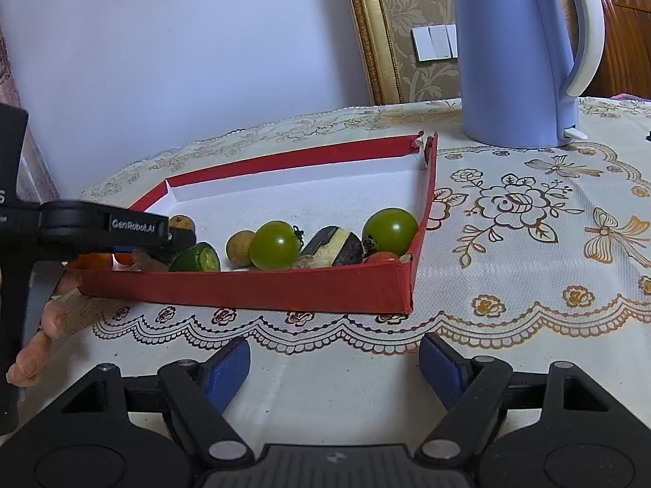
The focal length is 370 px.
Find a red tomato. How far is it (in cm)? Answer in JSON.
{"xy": [378, 258], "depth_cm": 18.5}
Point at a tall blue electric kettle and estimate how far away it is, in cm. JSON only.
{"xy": [524, 82], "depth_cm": 30.1}
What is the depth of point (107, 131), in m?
0.977
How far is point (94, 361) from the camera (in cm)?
20.5
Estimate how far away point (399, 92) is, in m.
0.829
